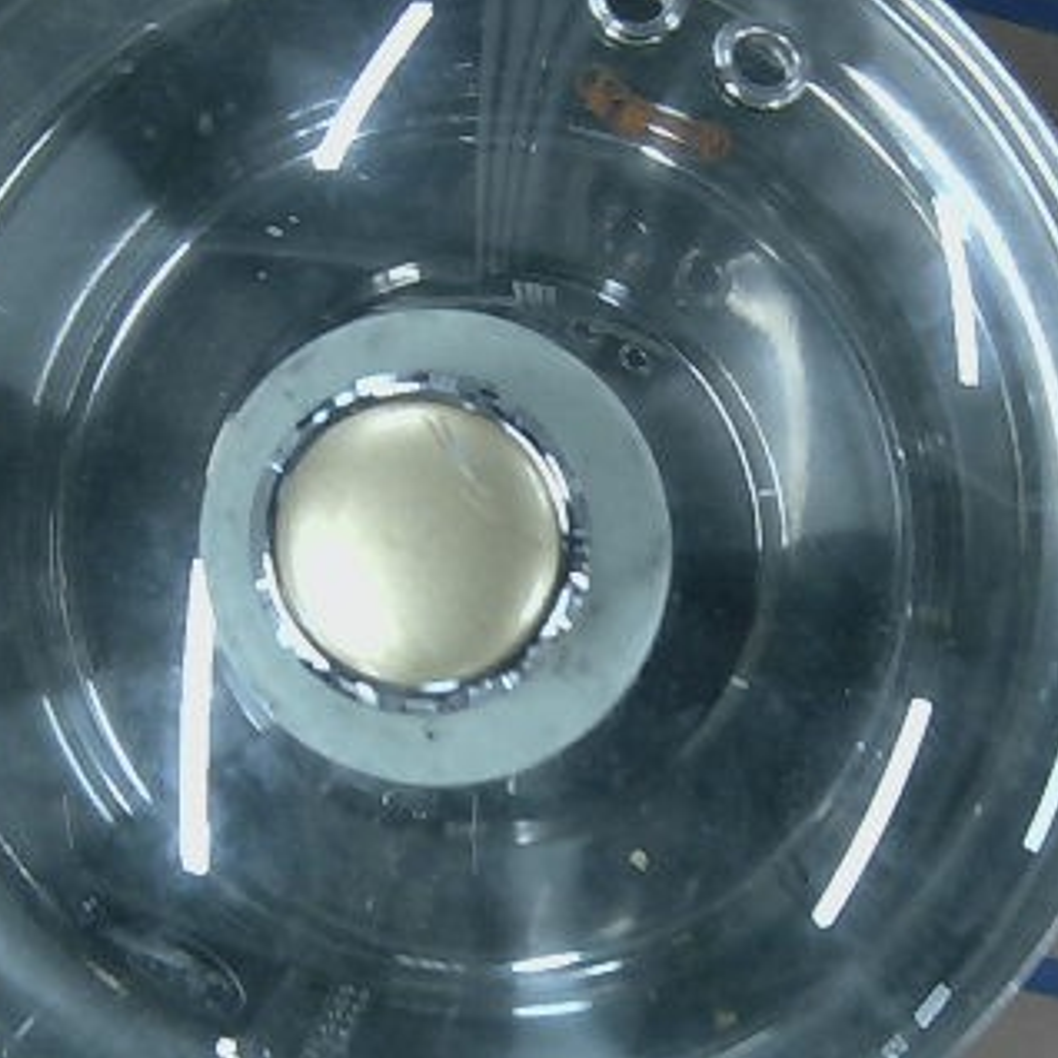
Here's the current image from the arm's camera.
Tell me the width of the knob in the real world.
Approx. 7.0 cm

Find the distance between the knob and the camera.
Approx. 20.1 cm

